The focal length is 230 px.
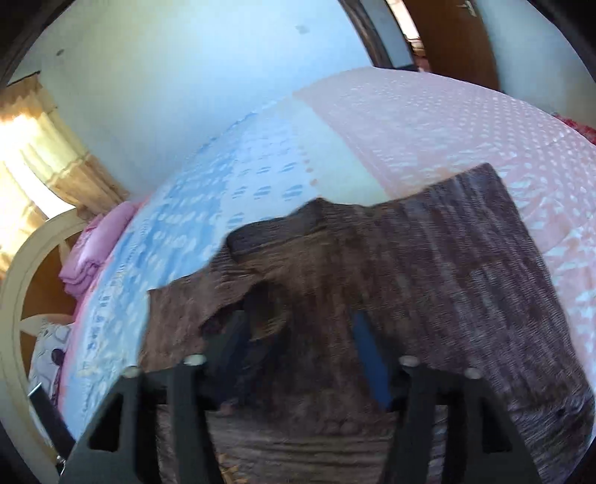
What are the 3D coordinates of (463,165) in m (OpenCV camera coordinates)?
(0.163, -0.092, 0.174)

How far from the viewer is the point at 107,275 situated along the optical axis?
0.602m

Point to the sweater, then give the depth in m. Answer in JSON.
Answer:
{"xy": [447, 260], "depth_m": 0.125}

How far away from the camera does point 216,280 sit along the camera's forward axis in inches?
9.07

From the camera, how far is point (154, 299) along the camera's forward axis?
10.63 inches

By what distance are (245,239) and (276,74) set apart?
201.7 cm

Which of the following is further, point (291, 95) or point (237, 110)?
point (237, 110)

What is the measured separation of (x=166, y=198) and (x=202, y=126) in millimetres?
1480

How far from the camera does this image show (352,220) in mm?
185

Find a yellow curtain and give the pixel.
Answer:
(56, 156)

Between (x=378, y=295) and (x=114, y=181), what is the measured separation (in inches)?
88.32

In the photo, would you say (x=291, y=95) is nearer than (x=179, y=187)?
No

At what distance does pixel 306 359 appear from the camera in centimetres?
13.8

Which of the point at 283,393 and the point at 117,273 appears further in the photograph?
the point at 117,273

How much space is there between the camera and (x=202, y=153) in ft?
3.195

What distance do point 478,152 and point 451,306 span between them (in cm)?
18.6

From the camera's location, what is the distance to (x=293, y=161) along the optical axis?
34.1cm

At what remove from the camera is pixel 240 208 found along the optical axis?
32.2 cm

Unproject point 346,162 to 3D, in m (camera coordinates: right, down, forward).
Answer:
(0.058, -0.120, 0.271)
